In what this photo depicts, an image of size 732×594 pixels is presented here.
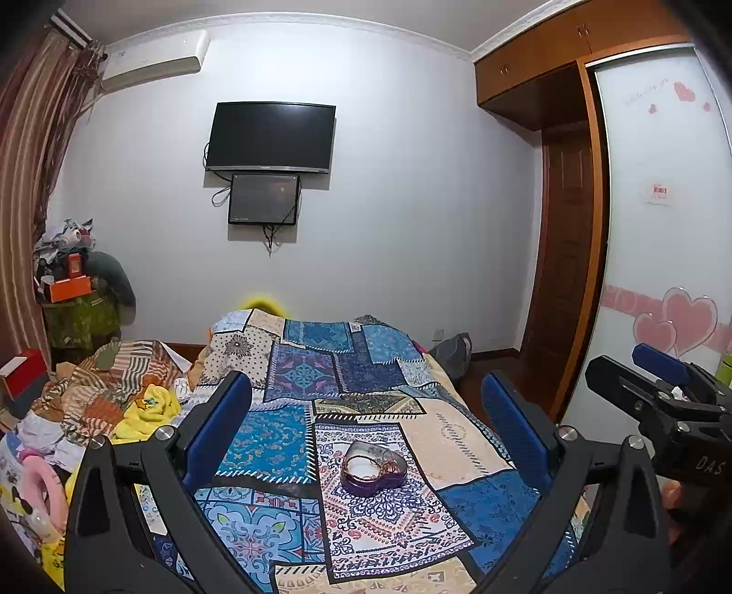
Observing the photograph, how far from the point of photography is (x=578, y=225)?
1586mm

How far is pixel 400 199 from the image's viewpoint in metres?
1.709

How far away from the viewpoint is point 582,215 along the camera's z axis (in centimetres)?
153.6

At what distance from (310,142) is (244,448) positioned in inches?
60.25

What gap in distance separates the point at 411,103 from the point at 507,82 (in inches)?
27.59

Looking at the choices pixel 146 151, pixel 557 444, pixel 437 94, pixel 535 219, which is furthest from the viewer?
pixel 535 219

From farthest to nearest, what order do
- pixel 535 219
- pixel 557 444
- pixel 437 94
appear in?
1. pixel 535 219
2. pixel 437 94
3. pixel 557 444

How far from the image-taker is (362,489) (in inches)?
12.71

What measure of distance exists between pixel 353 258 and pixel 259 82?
52.38 inches

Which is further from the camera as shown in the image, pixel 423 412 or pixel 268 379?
pixel 268 379

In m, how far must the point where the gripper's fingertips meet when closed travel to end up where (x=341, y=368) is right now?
0.761

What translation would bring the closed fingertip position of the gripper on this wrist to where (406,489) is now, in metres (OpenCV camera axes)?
(0.061, 0.261, 0.219)

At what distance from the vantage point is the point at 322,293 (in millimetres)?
1718

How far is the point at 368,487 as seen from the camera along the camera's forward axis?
324 mm

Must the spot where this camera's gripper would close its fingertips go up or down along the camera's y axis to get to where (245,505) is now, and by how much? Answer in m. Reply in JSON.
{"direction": "down", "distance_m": 0.244}

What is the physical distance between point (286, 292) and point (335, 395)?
108.1 cm

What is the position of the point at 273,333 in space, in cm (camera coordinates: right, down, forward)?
(-31.5, 13.2, 90.7)

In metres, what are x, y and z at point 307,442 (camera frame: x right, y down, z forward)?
(-0.102, 0.256, 0.432)

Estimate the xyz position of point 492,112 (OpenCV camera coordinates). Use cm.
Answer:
(99.3, -144.6, 172.0)

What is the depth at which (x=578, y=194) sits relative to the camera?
1.548m

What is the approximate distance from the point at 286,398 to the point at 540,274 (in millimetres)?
2159

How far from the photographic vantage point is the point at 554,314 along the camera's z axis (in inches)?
72.14

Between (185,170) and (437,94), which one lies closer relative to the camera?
(185,170)

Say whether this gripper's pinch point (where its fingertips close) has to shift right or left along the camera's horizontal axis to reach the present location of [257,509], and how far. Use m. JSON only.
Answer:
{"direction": "left", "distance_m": 0.143}

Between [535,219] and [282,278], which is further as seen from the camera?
[535,219]

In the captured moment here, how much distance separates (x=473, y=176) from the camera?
5.919 ft

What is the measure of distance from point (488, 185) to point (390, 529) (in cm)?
213.0
